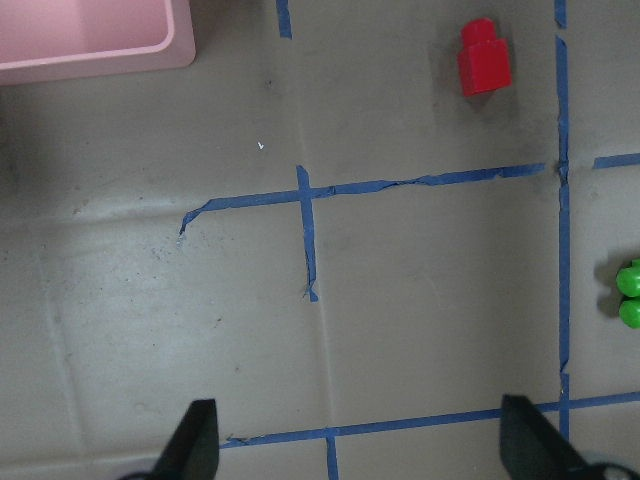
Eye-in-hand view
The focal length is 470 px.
claw tip to the red block distance (centimeters):
31.7
